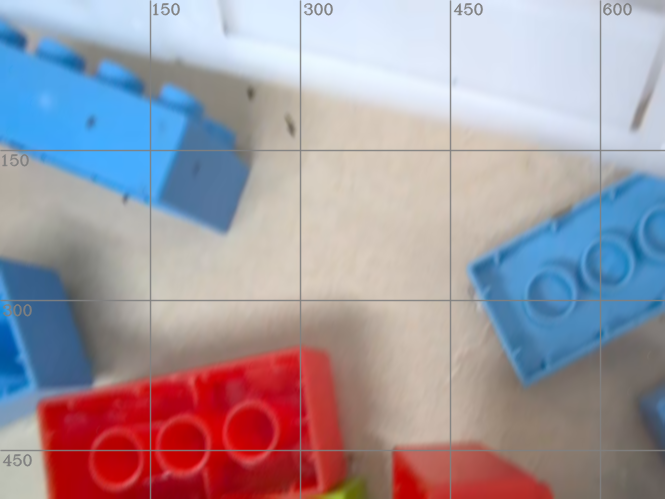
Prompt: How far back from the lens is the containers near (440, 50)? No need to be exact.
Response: about 12 cm

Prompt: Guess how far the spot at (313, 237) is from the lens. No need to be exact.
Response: about 16 cm

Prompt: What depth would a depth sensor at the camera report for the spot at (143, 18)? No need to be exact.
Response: about 14 cm

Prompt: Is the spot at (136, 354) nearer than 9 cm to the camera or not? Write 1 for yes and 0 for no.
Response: 0

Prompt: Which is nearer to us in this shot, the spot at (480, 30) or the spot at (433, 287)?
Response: the spot at (480, 30)

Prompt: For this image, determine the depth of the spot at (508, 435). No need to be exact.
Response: about 13 cm

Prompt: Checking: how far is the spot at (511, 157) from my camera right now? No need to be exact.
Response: about 15 cm

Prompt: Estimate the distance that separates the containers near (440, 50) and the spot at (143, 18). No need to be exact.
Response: about 7 cm

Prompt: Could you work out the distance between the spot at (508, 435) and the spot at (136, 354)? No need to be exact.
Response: about 10 cm

